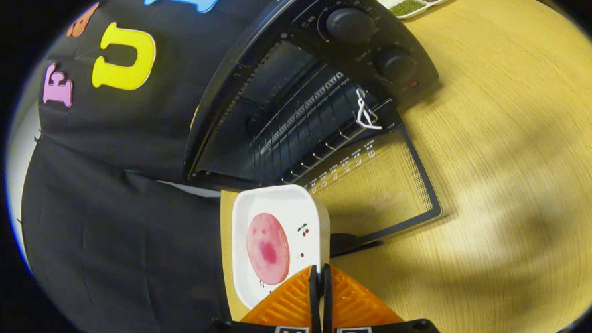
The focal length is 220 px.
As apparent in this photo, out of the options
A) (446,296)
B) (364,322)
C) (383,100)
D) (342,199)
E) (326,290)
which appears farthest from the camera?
(342,199)

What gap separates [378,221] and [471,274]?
12.3cm

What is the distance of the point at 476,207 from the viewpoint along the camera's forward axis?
14.0 cm

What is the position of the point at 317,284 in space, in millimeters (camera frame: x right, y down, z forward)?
(11, 81, 112)

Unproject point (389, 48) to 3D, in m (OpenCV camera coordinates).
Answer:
(0.074, -0.119, 0.149)

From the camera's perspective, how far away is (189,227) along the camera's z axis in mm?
896

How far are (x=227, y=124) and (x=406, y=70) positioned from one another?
0.330 meters

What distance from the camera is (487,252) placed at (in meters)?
0.117

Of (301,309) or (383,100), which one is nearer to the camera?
(301,309)

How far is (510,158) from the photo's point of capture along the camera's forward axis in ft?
0.397

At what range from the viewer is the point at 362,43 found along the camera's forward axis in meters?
0.147

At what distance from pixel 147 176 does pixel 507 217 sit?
3.993 ft

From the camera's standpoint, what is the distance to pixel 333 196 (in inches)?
11.39

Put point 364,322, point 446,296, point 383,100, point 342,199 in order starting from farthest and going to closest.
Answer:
1. point 342,199
2. point 383,100
3. point 446,296
4. point 364,322

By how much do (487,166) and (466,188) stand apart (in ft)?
0.106

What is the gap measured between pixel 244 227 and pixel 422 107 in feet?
0.847

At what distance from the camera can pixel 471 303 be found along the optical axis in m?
0.107

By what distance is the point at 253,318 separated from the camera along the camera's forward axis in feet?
0.242

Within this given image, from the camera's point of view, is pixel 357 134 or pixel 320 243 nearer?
pixel 320 243

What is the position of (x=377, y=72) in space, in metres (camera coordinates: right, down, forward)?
(0.072, -0.103, 0.176)

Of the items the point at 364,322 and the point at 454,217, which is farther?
the point at 454,217

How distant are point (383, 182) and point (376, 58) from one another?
15.0 cm

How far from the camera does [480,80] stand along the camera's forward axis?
153mm
